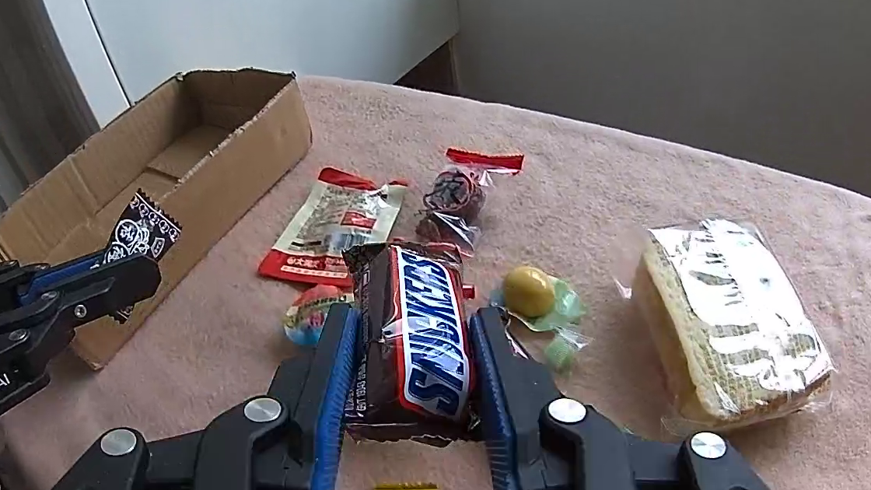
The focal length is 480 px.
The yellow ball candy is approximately 3 cm in width.
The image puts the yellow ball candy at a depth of 24 cm.
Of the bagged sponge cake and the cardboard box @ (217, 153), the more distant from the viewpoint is the cardboard box.
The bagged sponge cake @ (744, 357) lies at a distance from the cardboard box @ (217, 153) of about 32 cm.
